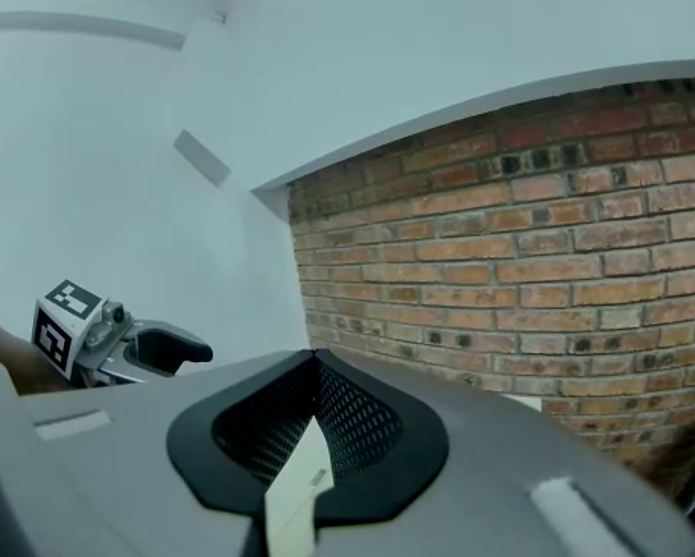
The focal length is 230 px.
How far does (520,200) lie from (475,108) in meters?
0.220

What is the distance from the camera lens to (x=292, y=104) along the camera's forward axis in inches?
20.36

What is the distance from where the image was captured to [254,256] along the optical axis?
773mm

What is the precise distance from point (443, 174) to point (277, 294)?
683mm

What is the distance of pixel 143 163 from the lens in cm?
54.1

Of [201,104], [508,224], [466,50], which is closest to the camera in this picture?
[466,50]

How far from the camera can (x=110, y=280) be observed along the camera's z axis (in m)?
0.510

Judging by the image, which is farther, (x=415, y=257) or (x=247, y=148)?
(x=247, y=148)

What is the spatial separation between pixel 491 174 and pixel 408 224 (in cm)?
24.1

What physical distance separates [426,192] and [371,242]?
0.702 ft

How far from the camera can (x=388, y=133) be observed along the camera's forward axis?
17.39 inches

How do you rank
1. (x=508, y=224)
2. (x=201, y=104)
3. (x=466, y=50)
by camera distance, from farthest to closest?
1. (x=201, y=104)
2. (x=508, y=224)
3. (x=466, y=50)

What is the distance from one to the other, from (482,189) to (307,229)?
0.573m

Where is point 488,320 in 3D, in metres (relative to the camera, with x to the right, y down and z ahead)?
(0.351, 0.110, 0.541)

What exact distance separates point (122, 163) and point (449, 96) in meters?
0.955

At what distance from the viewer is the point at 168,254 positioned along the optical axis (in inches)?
25.49

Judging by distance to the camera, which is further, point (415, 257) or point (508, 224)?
point (415, 257)

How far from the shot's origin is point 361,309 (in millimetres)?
759

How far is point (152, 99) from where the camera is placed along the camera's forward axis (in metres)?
0.506

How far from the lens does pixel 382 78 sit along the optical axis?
14.83 inches

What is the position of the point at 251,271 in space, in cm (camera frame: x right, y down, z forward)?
(-33.6, -1.9, 76.5)

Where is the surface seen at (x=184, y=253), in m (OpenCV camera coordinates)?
(-0.570, -0.075, 0.687)

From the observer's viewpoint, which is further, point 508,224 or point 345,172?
point 345,172
